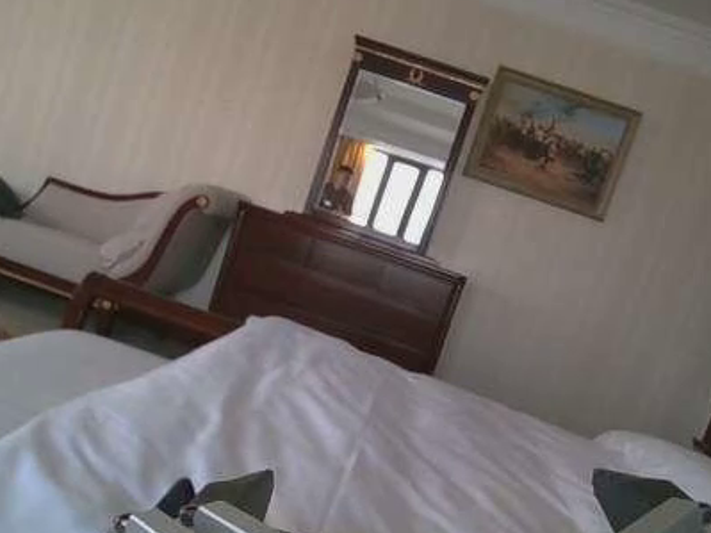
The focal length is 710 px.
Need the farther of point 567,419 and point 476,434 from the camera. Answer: point 567,419
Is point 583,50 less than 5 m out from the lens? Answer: Yes.
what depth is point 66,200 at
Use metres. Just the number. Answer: 3.83
